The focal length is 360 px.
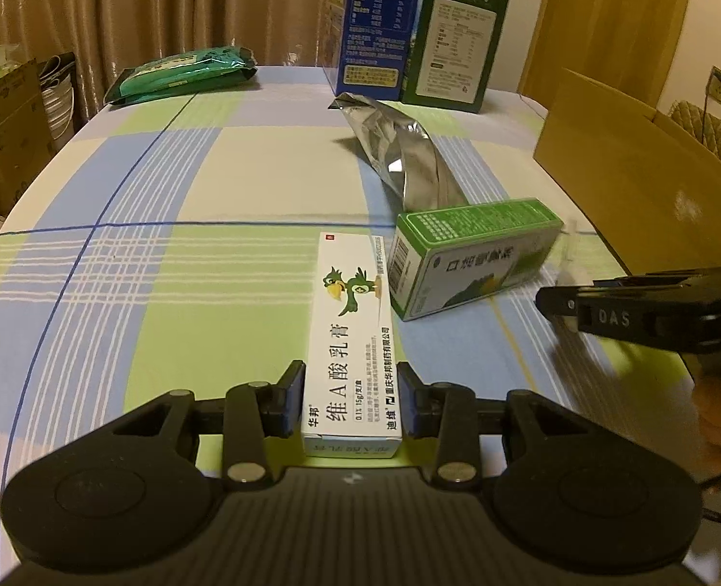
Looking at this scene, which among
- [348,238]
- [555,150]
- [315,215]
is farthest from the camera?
[555,150]

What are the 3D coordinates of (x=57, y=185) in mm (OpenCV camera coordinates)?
(-295, -103, 246)

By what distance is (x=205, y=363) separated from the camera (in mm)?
167

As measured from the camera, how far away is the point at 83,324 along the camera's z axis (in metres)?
0.17

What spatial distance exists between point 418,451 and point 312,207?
0.19m

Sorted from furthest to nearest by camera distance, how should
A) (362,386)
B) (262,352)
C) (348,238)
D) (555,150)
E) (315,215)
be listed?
(555,150) → (315,215) → (348,238) → (262,352) → (362,386)

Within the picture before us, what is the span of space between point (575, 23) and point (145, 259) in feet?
2.76

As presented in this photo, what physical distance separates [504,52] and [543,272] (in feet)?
2.21

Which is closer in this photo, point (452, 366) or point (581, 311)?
point (581, 311)

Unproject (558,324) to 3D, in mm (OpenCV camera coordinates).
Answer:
(133, 22, 216)

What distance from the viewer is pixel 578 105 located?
295mm

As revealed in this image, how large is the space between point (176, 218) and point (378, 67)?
336 millimetres

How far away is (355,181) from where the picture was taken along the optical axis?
0.29 meters

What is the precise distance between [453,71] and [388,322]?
1.383ft

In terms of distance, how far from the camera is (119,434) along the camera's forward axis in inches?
2.67

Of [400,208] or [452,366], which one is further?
[400,208]

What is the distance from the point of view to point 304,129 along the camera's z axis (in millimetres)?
353

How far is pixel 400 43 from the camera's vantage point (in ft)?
1.26

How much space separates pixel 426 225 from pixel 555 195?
0.25 meters

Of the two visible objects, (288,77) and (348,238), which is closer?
(348,238)

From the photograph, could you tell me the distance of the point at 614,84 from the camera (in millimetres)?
602

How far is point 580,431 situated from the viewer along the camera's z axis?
2.80 inches

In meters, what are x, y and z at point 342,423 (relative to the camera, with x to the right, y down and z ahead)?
(-0.006, 0.048, 0.126)
